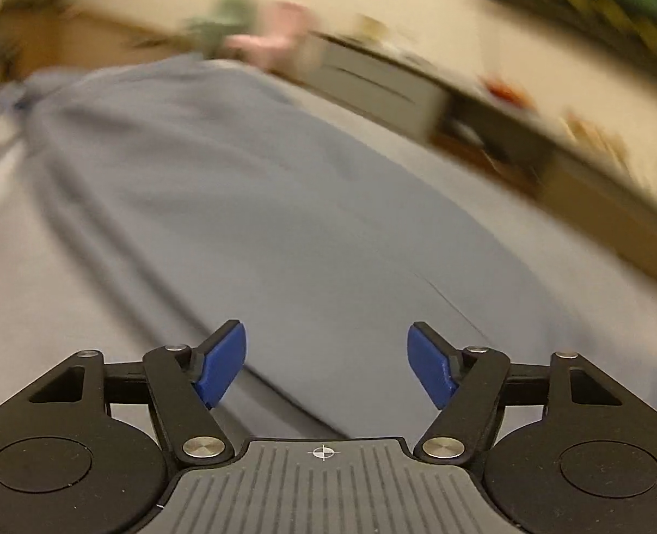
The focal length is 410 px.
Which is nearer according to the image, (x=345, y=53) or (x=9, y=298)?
(x=9, y=298)

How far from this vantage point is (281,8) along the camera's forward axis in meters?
2.05

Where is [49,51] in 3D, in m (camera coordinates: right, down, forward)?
(-1.982, -1.485, 2.064)

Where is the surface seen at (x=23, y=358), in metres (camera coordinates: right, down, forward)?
(-0.163, 0.052, 0.169)

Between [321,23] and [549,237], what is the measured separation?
6.758 feet

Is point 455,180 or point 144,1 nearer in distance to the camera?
point 455,180

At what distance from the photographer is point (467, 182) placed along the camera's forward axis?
18.51 inches

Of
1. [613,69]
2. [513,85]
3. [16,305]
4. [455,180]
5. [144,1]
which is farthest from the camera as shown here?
[144,1]

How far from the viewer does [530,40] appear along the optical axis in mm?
1403

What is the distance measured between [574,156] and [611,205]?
0.23m

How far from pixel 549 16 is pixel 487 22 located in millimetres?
316

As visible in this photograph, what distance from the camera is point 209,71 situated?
498 mm

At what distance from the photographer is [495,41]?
1.50 m

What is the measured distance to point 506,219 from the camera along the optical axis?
0.41 m

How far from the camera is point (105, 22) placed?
3063mm

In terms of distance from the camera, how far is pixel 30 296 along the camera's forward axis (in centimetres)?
19.9

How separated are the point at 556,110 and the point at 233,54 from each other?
1.76 m

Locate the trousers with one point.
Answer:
(265, 221)
